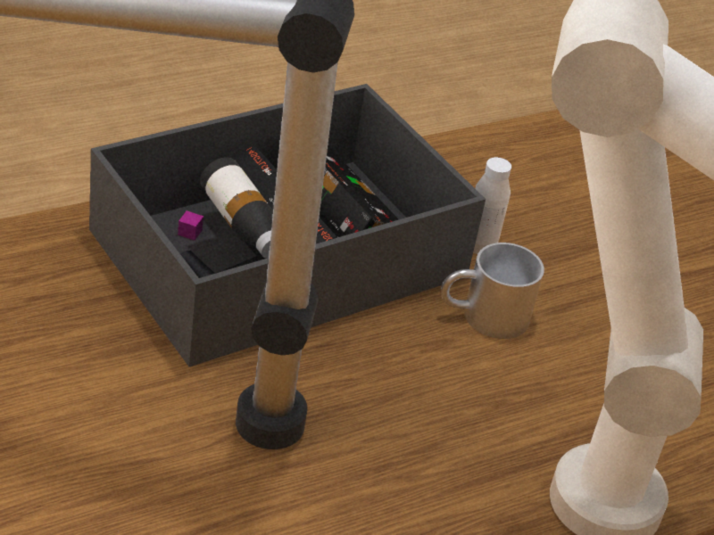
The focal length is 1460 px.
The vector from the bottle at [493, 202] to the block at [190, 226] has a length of 1.2 feet.
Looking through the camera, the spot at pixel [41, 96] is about 10.5 feet away.
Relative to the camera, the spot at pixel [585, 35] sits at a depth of 3.8 feet.
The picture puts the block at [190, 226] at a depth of 5.7 feet.
